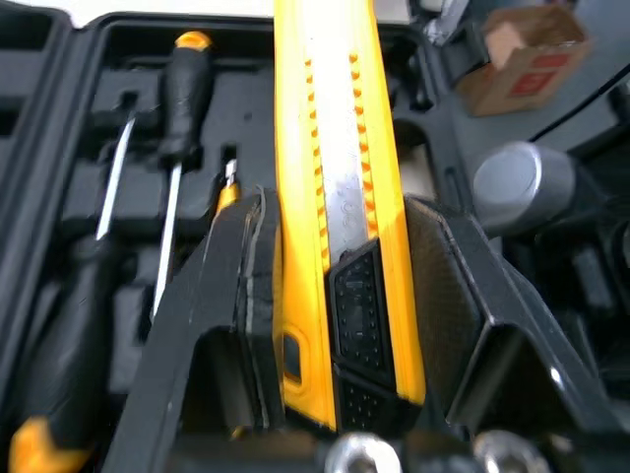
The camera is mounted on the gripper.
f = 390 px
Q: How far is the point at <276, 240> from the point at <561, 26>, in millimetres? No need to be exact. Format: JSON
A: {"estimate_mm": 1268}
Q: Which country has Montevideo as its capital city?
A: Uruguay
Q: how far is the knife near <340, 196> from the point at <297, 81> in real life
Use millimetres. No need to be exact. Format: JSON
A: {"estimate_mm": 34}
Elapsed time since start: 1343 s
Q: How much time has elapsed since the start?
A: 1343 seconds have elapsed since the start.
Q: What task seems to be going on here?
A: The gripper seems to be picking up a utility knife from a tool case or putting it back.
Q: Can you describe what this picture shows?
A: A yellow and black utility knife is held between the black jaws of a gripper, above a black tool case with screwdrivers in it and some clutter in the background.
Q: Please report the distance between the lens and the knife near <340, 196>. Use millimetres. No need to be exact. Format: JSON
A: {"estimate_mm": 92}
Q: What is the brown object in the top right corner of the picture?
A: It is a cardboard box with red markings.
